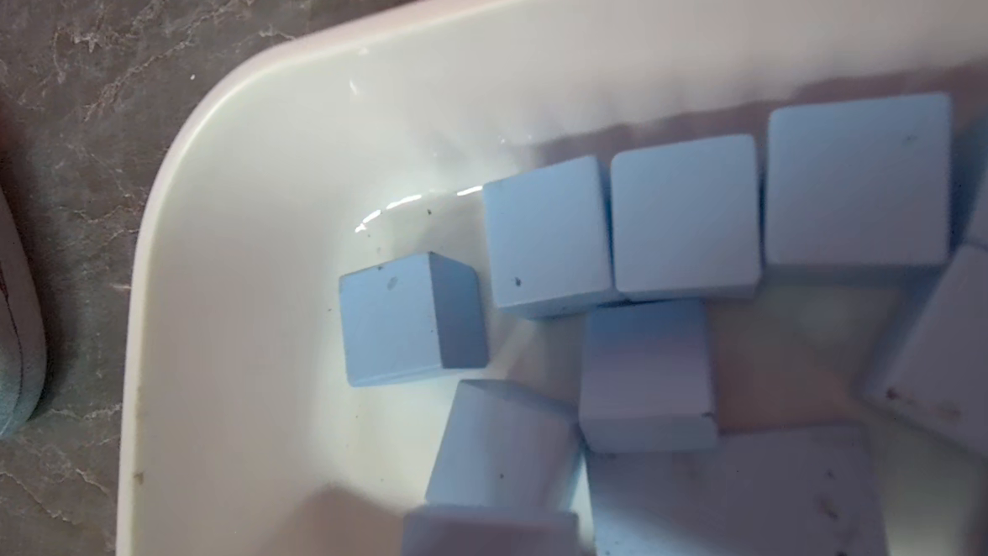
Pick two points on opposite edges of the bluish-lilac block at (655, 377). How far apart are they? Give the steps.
Actual size ~ 2.9 cm
Edge pixels: (581, 384), (711, 373)
Size in the image = sqrt((711 - 581)**2 + (384 - 373)**2) = 130 px
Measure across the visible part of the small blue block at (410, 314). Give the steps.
Actual size ~ 3.0 cm
Edge pixels: (402, 258), (420, 377)
Size in the image = sqrt((420 - 402)**2 + (377 - 258)**2) = 120 px
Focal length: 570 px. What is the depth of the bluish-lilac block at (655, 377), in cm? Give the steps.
Distance = focal length * actual size / size in the image = 570 * 2.9 / 130 = 12.7 cm
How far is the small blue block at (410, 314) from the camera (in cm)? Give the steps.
Distance = focal length * actual size / size in the image = 570 * 3.0 / 120 = 14.2 cm
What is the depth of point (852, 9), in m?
0.099
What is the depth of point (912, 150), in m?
0.105
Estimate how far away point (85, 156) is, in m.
0.266
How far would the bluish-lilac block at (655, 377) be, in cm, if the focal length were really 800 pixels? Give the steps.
Distance = focal length * actual size / size in the image = 800 * 2.9 / 130 = 17.8 cm
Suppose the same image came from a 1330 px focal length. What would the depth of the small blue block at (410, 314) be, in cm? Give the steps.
Distance = focal length * actual size / size in the image = 1330 * 3.0 / 120 = 33.2 cm
